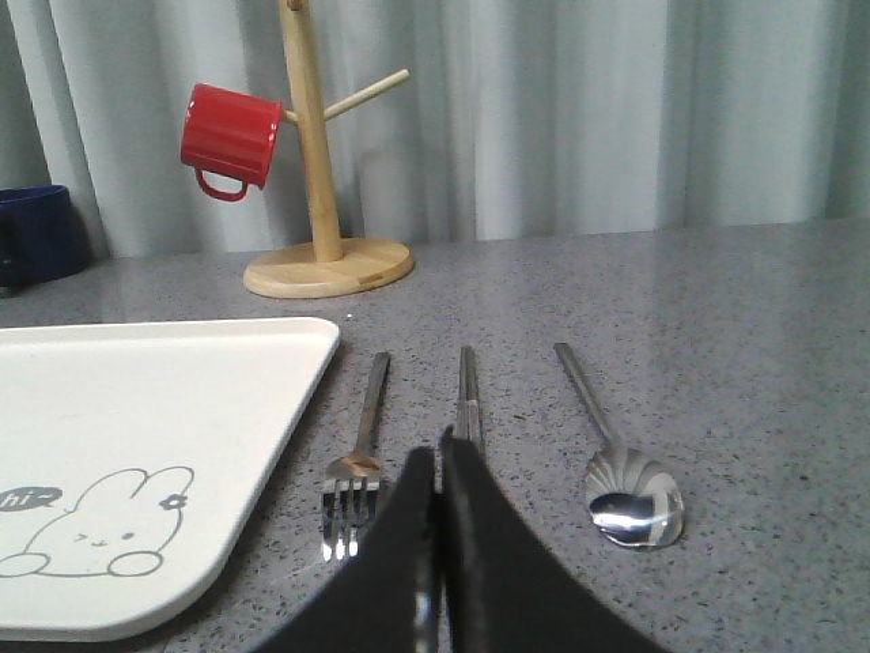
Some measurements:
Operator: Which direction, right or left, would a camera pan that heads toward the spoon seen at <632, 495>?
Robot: Right.
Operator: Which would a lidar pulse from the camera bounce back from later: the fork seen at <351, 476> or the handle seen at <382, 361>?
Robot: The handle.
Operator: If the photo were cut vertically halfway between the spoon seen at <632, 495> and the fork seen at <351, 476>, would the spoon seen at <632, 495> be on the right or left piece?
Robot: Right.
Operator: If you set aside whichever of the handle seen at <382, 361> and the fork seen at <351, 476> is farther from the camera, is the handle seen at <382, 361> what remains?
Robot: No.
